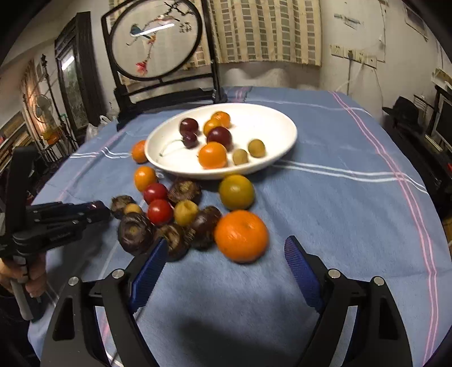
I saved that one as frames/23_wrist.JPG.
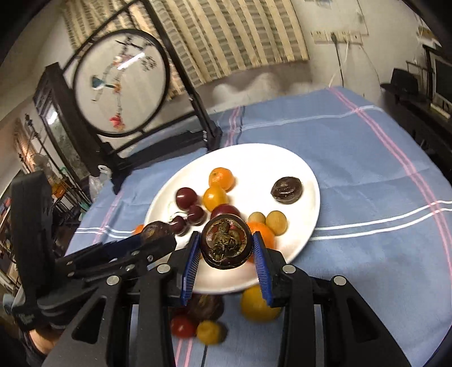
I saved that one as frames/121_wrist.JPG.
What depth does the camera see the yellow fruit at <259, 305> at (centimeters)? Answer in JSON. {"value_cm": 12.7}
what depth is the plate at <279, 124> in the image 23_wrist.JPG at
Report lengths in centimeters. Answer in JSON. {"value_cm": 29.2}
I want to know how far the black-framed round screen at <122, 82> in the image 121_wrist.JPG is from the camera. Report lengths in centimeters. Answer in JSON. {"value_cm": 30.5}
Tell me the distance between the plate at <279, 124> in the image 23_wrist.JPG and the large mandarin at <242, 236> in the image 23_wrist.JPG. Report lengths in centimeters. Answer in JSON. {"value_cm": 24.0}
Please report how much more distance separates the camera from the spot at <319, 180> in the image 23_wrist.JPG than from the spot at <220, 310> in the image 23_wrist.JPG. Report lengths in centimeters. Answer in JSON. {"value_cm": 9.2}
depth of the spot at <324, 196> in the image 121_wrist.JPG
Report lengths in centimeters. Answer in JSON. {"value_cm": 21.4}
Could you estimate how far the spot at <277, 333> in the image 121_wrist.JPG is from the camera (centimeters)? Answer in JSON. {"value_cm": 12.2}
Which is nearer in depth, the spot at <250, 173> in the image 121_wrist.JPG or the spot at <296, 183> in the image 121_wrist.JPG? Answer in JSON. {"value": "spot at <296, 183> in the image 121_wrist.JPG"}
